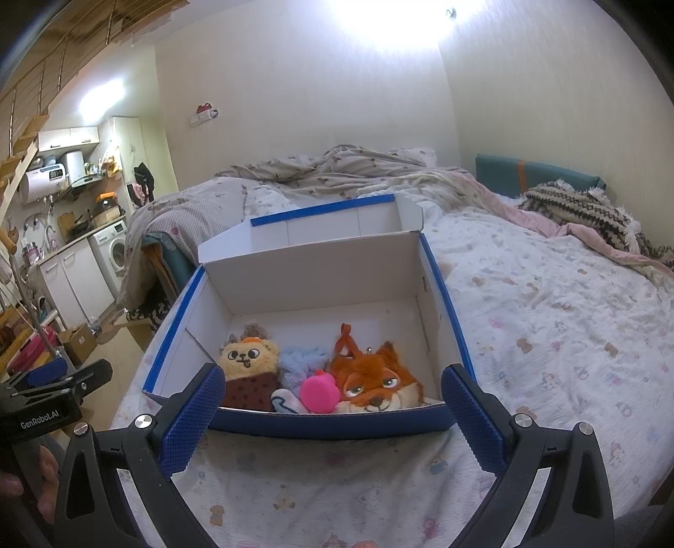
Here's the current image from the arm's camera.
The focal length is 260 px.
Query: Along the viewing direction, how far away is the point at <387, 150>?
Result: The point at <387, 150> sits about 61.5 in away.
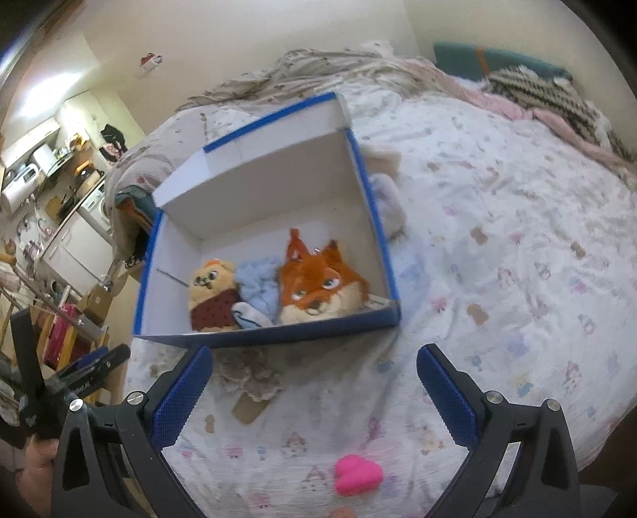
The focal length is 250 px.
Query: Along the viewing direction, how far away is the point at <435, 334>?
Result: The point at <435, 334> sits about 9.7 in away.
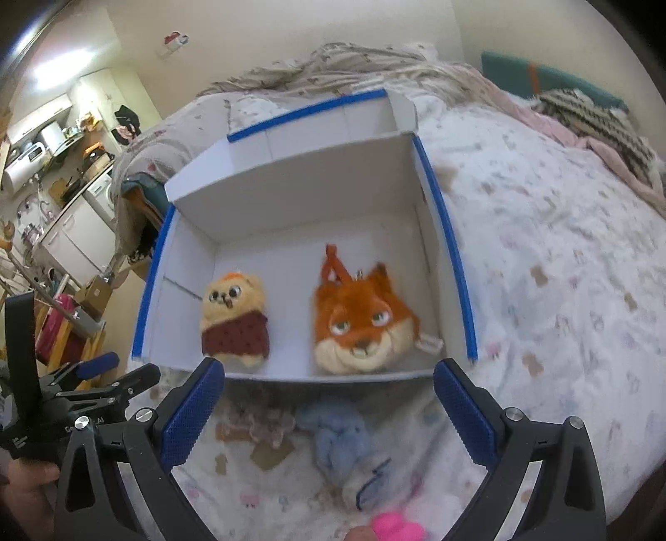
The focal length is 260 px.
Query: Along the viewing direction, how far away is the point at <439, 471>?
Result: The point at <439, 471> sits about 6.9 in away.
